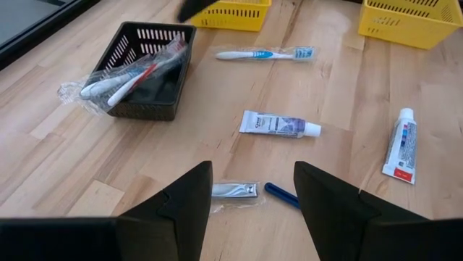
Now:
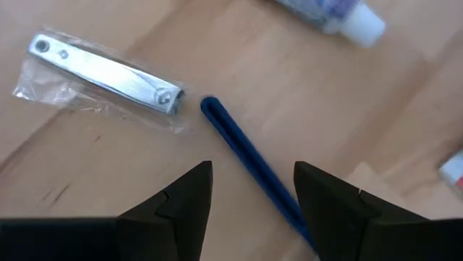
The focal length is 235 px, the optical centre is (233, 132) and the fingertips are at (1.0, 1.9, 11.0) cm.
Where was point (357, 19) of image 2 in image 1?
[308, 128]
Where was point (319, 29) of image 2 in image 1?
[295, 137]
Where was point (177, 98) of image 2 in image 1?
[256, 187]
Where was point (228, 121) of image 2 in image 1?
[280, 189]
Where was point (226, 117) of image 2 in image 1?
[277, 188]
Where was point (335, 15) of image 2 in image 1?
[299, 130]
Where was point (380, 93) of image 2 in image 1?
[336, 152]
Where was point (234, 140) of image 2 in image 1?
[283, 194]
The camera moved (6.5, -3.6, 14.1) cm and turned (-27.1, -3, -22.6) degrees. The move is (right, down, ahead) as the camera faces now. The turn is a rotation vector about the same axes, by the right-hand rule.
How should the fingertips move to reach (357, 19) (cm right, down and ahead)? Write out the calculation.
In image 1: (308, 128)
Lens distortion: small
With the camera's turn undone = (308, 128) rotated by (27.1, 3, 22.6) degrees = (348, 47)
Parallax in y = 47 - 19 = 28 px
Pixels from centre = 47 - 132 = -85 px
Depth = (focal length * move down - pixels from centre * move ahead) / parallax = (235 * (-3.6) - (-85) * 14.1) / 28 = (-846 - (-1198.5)) / 28 = 352.5 / 28 = 12.6 cm
Right of the camera = (x - centre x) * depth / focal length = (357 - 233) * 12.6 / 235 = 6.6 cm
Down from the camera = (y - centre y) * depth / focal length = (19 - 132) * 12.6 / 235 = -6.1 cm
From the fingertips = (right, down, depth) - fingertips = (6.6, -6.1, 12.6) - (1.0, 1.9, 11.0) = (5.6, -8.0, 1.6) cm
Between the fingers? no
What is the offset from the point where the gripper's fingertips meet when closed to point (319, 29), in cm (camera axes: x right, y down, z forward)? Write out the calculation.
In image 1: (295, 137)
Lens distortion: small
With the camera's turn undone = (295, 137) rotated by (27.1, 3, 22.6) degrees = (330, 51)
Parallax in y = 51 - 29 = 22 px
Pixels from centre = 51 - 132 = -81 px
Depth = (focal length * move down - pixels from centre * move ahead) / parallax = (235 * (-3.6) - (-81) * 14.1) / 22 = (-846 - (-1142.1)) / 22 = 296.1 / 22 = 13.5 cm
Right of the camera = (x - centre x) * depth / focal length = (319 - 233) * 13.5 / 235 = 4.9 cm
Down from the camera = (y - centre y) * depth / focal length = (29 - 132) * 13.5 / 235 = -5.9 cm
From the fingertips = (right, down, depth) - fingertips = (4.9, -5.9, 13.5) - (1.0, 1.9, 11.0) = (3.9, -7.8, 2.5) cm
Between the fingers? no
